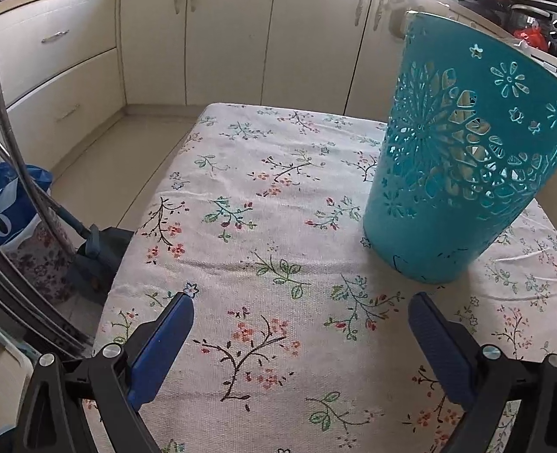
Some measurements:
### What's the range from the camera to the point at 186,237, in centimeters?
17.5

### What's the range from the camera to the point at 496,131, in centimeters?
8.2

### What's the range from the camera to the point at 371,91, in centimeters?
97.5

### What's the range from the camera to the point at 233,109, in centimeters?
31.4

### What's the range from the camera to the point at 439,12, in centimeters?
56.8

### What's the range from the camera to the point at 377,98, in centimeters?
99.2

